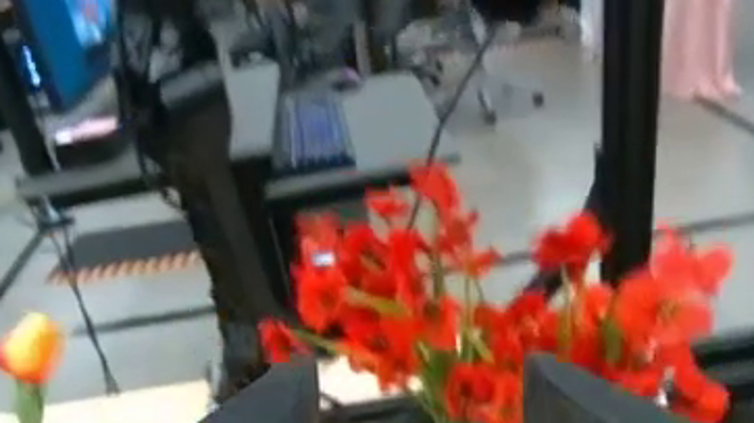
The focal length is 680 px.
If the hand keeps moving straight where it points, how far until the fingertips are level with the orange tulip seen at column 26, row 353?
A) 18.9 centimeters
B) 40.3 centimeters
C) 58.7 centimeters
D) 27.6 centimeters
D
Horizontally speaking, is the orange tulip seen at column 26, row 353 right of the tool tip?
A) No
B) Yes
A
